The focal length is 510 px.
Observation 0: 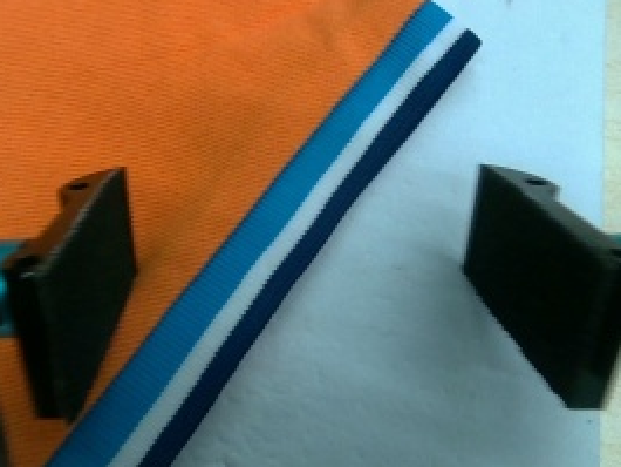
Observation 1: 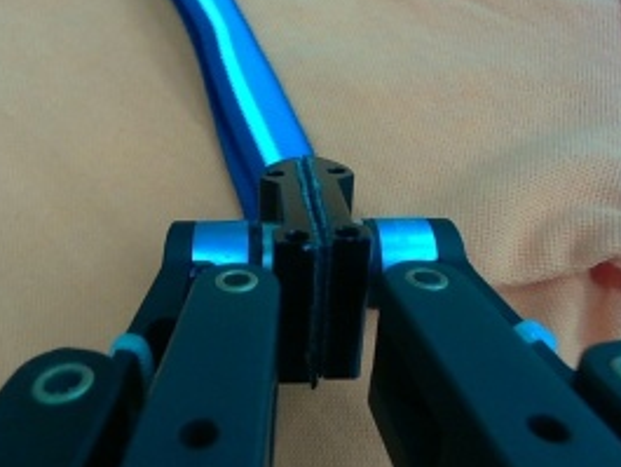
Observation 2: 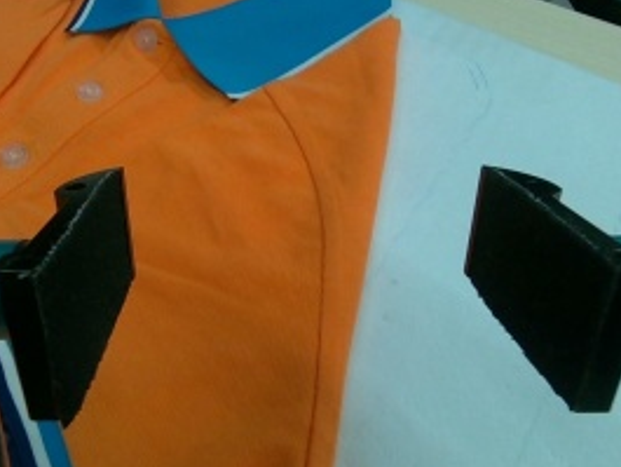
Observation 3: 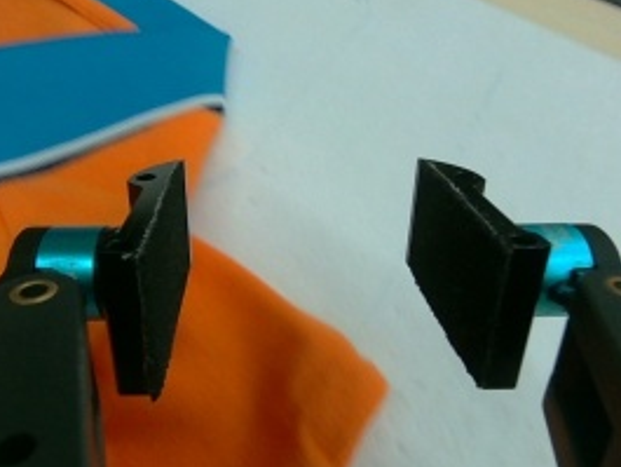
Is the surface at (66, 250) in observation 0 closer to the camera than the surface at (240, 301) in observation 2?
Yes
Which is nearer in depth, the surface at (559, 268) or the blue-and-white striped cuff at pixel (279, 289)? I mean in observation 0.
The surface at (559, 268)
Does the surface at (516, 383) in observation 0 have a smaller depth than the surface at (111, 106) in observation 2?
Yes
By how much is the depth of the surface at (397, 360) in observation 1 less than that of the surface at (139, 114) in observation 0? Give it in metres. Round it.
0.04 meters
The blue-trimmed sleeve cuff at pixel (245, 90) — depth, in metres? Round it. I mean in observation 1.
0.12 meters
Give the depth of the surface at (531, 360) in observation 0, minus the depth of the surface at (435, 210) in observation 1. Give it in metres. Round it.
-0.03 meters
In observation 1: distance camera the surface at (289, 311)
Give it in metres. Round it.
0.09 meters
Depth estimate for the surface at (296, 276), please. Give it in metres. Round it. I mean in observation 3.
0.18 meters
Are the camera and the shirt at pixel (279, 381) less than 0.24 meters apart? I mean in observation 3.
Yes
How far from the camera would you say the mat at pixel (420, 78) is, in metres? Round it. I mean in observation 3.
0.24 meters
